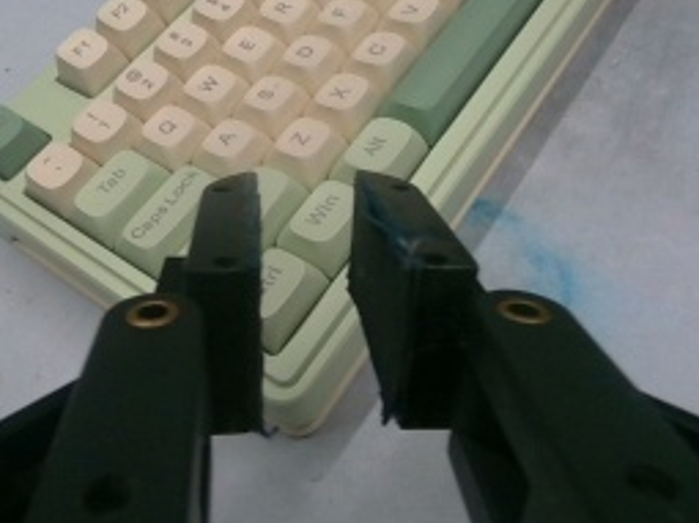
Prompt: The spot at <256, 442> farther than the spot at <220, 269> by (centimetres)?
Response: 6.9 centimeters.

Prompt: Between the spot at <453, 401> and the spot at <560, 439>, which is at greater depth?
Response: Looks like the spot at <453, 401>.

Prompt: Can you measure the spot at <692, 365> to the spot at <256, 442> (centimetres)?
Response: 10.4 centimeters or so.

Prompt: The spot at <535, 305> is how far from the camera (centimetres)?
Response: The camera is 8.3 centimeters from the spot at <535, 305>.

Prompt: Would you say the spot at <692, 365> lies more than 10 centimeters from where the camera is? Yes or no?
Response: Yes

